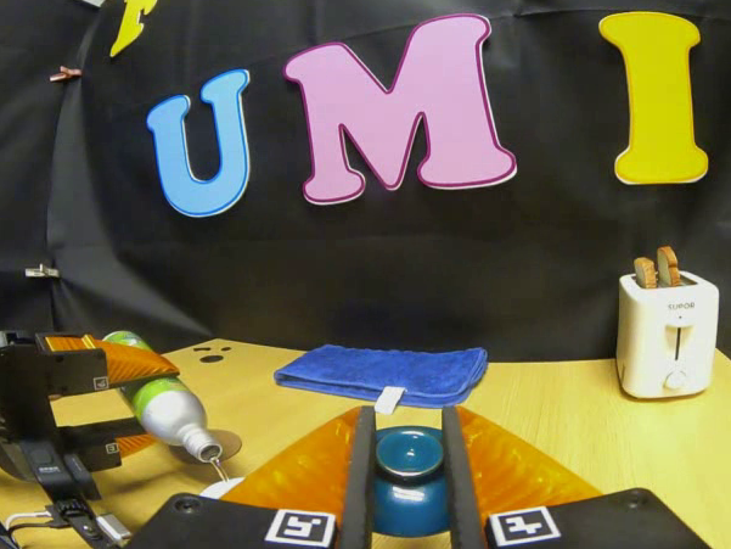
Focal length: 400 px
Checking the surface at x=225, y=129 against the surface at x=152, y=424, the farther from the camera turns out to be the surface at x=225, y=129.
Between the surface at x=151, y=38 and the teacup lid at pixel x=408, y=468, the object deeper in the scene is the surface at x=151, y=38.
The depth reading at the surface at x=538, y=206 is 562 mm.
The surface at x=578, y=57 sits 441 mm from the camera.
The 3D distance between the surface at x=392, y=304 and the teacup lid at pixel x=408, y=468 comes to 633 mm.
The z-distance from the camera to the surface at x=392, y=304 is 739 mm.
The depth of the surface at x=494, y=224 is 607 mm.
